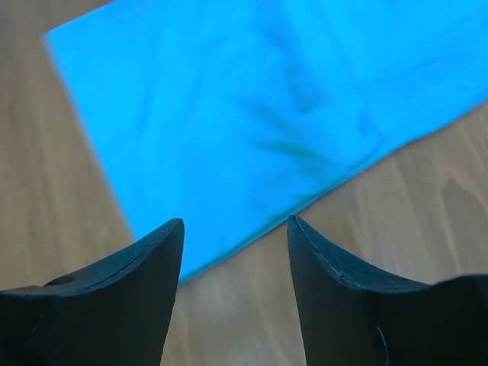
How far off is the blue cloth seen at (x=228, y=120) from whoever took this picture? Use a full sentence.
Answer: The camera sees the blue cloth seen at (x=228, y=120) at a depth of 24.4 centimeters.
